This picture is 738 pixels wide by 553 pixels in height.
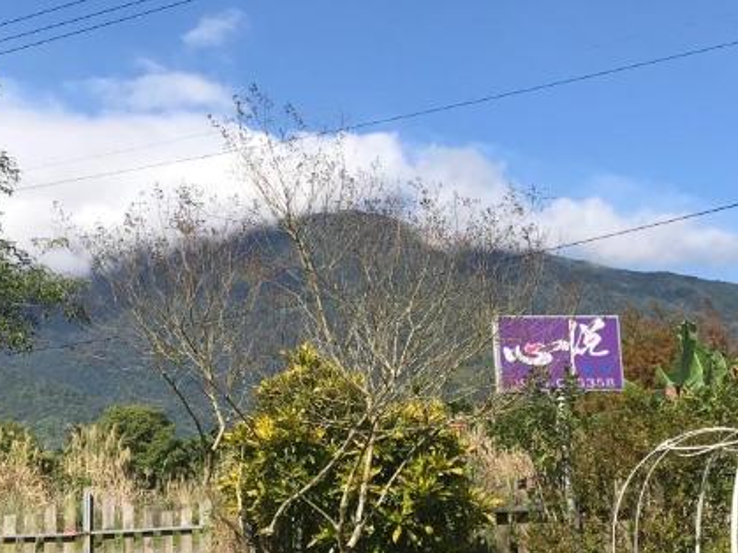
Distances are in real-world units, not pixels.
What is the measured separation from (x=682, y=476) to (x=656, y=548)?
639 millimetres

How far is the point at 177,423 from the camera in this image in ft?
103

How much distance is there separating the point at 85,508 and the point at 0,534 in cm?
89

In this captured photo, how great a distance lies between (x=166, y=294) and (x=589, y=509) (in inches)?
176

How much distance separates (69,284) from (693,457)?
287 inches

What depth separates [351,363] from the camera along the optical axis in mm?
11715

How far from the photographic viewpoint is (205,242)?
12.4 meters

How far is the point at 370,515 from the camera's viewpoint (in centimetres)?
971

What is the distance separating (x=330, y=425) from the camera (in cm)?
990

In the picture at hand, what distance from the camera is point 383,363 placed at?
35.2 ft

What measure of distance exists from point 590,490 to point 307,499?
2247 millimetres

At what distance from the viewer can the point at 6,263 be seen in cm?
1407

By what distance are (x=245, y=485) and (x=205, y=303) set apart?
2.54 m

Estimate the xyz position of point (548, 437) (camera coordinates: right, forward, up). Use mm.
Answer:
(1545, 10937, -1387)

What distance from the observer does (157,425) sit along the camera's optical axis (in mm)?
29197

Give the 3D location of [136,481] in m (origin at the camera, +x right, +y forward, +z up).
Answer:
(-3.53, 19.72, -3.14)

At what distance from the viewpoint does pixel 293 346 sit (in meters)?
11.6

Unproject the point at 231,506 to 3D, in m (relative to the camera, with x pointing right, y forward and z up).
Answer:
(-1.07, 10.08, -1.80)
